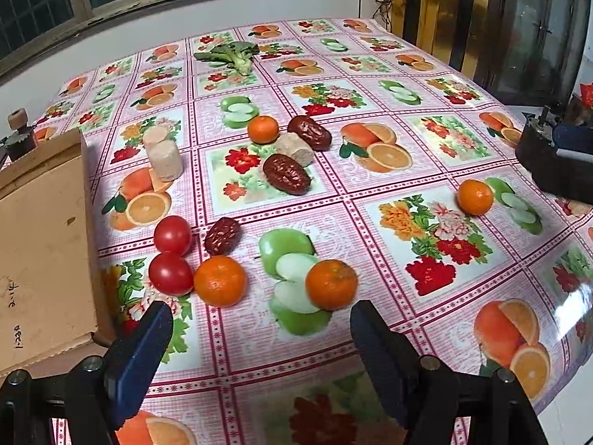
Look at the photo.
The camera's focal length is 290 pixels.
(1) The small date seen at column 284, row 173 — how wide is it in reality? Give it in centimeters.
Solution: 2.8cm.
(2) How long is the small date seen at column 284, row 173 please? Give it in centimeters.
Solution: 4.5cm.
(3) What's the distance from my viewpoint to the cardboard tray seen at column 23, row 300? Give it in centimeters.
Solution: 19.2cm.
